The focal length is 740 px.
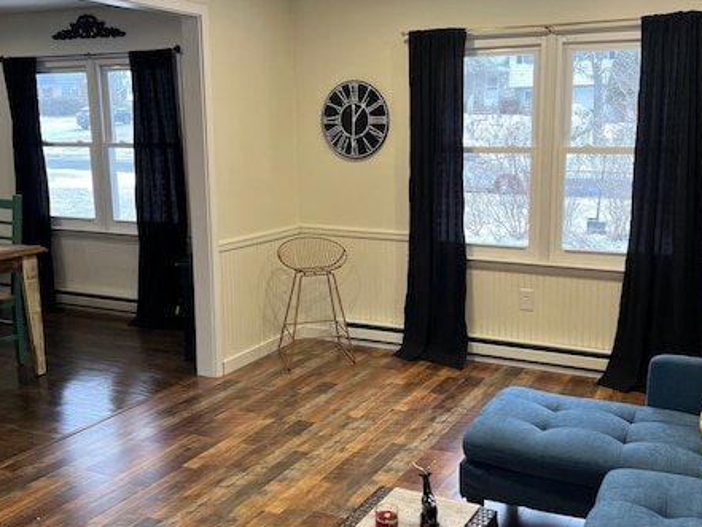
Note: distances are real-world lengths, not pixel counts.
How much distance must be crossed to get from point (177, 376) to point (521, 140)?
8.74 ft

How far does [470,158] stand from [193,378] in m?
2.28

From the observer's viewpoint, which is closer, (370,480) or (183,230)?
(370,480)

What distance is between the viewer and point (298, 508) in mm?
3112

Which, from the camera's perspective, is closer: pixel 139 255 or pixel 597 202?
pixel 597 202

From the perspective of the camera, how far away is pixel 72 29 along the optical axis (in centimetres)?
599

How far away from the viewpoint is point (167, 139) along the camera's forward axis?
5.76m

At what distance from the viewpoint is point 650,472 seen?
7.77ft

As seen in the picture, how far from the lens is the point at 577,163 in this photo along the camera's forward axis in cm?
450

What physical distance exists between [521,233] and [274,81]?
1977mm

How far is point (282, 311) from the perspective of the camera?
5.41m

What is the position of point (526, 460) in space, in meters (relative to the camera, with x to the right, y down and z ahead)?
(0.63, 0.71, 2.64)

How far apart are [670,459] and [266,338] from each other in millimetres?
3262

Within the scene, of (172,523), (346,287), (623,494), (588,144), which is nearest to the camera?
(623,494)

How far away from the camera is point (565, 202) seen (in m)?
4.58

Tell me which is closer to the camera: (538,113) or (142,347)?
(538,113)

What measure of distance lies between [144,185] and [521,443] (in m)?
4.15

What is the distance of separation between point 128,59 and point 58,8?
2.32 ft

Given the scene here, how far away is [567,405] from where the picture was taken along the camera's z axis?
9.94 feet

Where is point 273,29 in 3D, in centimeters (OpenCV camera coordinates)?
(-53, -160, 505)

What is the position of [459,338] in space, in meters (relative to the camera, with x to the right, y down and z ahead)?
(0.73, 0.50, 4.93)

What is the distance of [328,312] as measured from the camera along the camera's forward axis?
218 inches

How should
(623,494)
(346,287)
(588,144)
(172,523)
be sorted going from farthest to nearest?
1. (346,287)
2. (588,144)
3. (172,523)
4. (623,494)
